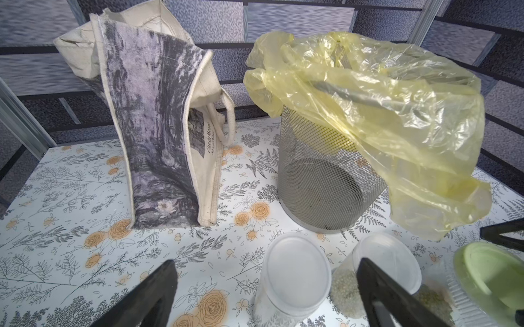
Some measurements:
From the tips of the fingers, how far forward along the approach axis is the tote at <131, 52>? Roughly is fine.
21 cm
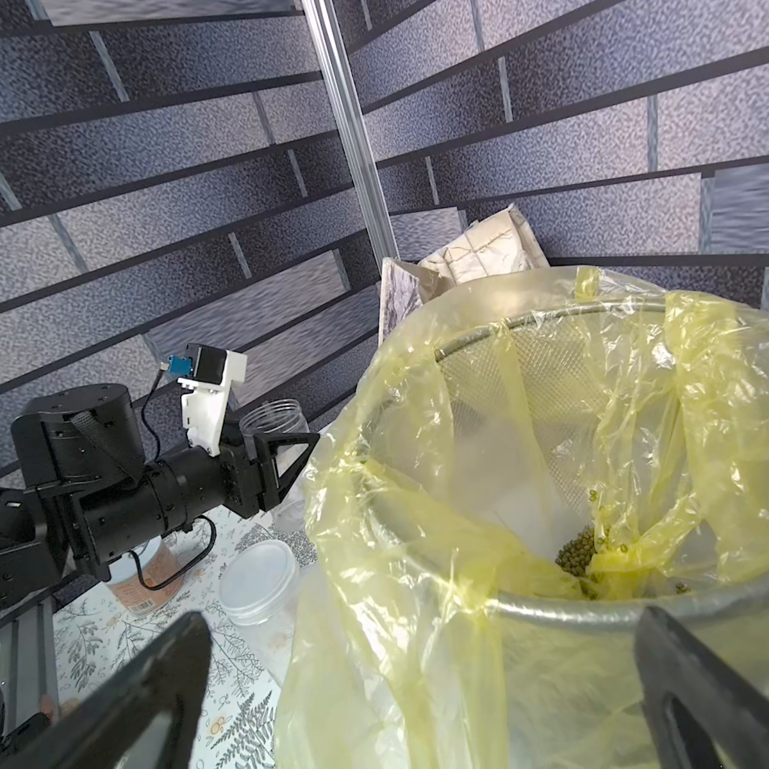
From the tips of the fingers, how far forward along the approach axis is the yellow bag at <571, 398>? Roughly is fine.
23 cm
